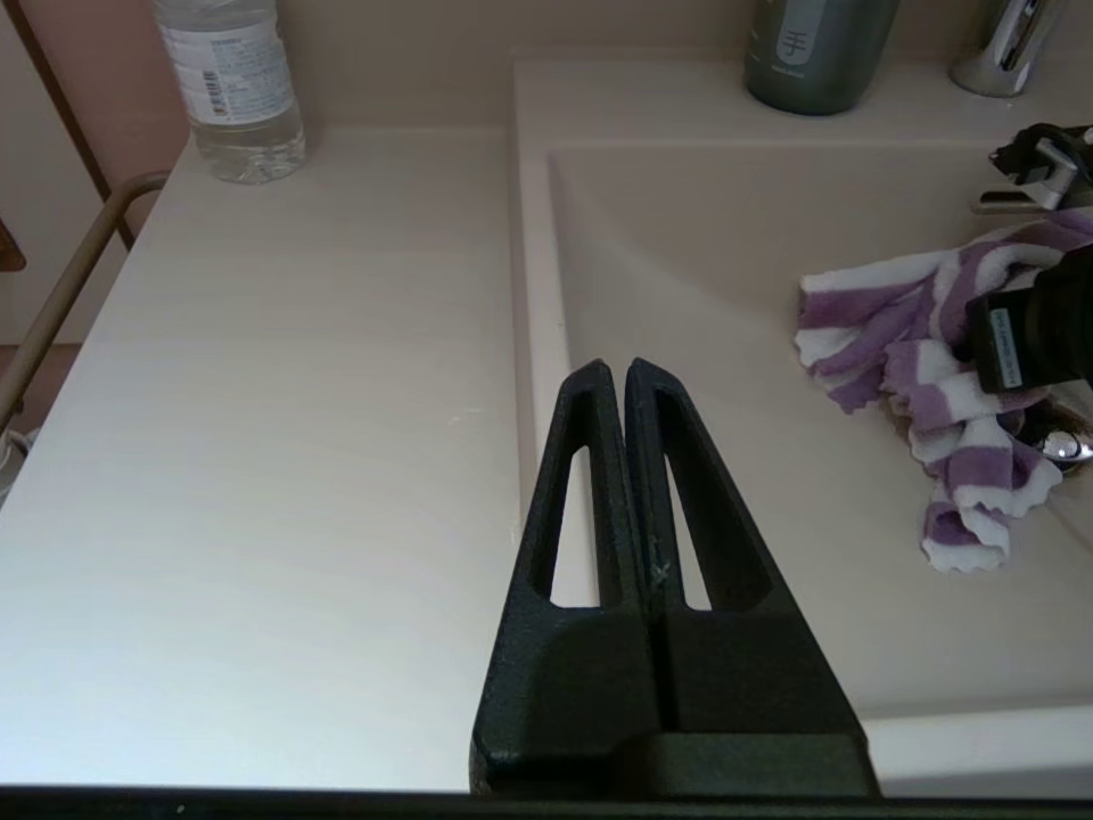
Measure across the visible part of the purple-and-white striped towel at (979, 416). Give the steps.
Physical size ≈ 16.2 cm
Endpoints: (939, 252), (1009, 535)
Apparent size = sqrt((1009 - 939)^2 + (535 - 252)^2) = 292 px
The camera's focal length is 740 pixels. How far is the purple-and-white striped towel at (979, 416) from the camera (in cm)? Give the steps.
Depth = focal length * physical size / apparent size = 740 * 16.2 / 292 = 41.1 cm
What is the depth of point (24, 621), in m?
0.29
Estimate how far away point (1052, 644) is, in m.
0.36
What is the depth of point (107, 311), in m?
0.40
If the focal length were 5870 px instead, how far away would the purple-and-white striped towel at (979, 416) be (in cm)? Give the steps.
Depth = focal length * physical size / apparent size = 5870 * 16.2 / 292 = 325.7 cm
